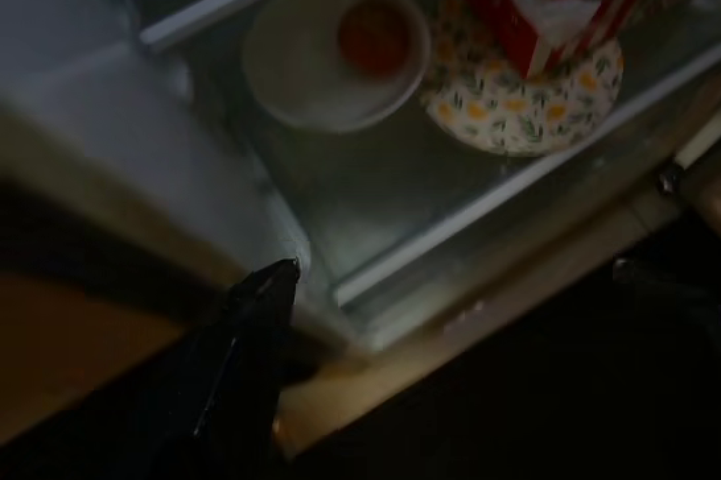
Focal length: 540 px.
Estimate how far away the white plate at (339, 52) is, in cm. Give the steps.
True size ≈ 15.2 cm
Edges: (251, 90), (423, 17)
Size in pixels = √((423 − 251)² + (90 − 17)²) = 187 px
Distance from the camera = focal length × true size ÷ size in pixels = 540 × 15.2 ÷ 187 = 43.9 cm
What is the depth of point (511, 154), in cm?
45.2
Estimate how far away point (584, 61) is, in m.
0.475
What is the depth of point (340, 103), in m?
0.454
